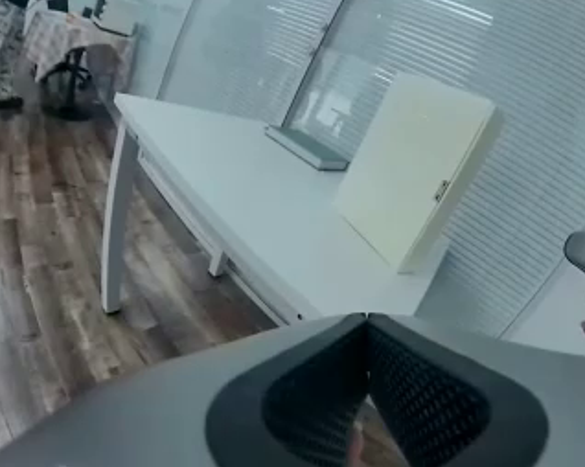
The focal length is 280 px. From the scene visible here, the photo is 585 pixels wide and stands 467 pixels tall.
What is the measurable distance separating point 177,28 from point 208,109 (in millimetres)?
715

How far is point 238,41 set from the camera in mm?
1137

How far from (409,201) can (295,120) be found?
2.364 feet

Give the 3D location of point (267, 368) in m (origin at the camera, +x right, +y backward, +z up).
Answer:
(-0.008, -0.080, -0.038)

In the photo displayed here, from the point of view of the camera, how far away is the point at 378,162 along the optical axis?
485mm

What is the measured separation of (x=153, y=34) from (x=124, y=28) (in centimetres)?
26.7

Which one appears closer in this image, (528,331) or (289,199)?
(289,199)

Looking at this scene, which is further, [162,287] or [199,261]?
[199,261]

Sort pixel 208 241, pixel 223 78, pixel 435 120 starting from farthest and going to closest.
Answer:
pixel 208 241 → pixel 223 78 → pixel 435 120

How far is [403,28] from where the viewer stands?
685mm

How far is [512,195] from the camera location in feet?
1.97

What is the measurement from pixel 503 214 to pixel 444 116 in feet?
1.49

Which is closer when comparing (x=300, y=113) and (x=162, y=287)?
(x=300, y=113)

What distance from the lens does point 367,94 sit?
0.81 m

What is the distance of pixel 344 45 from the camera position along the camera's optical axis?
0.82m

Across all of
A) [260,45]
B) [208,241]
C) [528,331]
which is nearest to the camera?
[528,331]

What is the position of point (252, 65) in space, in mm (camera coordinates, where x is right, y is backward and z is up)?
(-205, -1099, 723)

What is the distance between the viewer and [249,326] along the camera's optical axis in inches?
46.19

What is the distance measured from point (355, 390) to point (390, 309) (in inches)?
10.49

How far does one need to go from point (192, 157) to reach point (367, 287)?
0.38 m

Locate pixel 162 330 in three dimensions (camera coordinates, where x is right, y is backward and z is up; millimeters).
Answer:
(-472, -1011, -352)

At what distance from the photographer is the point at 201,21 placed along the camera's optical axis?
129.7 centimetres

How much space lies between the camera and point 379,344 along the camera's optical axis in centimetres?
10.0
